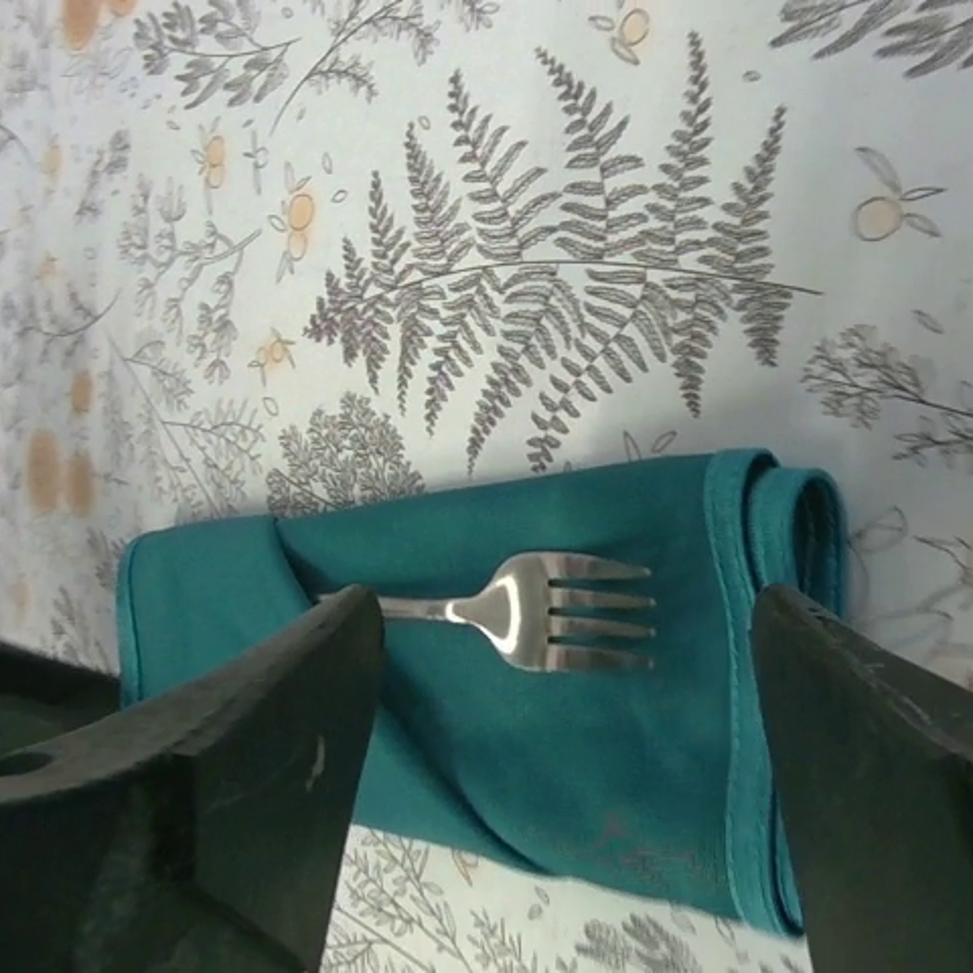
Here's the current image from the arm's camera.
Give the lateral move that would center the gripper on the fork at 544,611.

Left: 5 millimeters.

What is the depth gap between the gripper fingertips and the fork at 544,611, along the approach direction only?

20 millimeters.

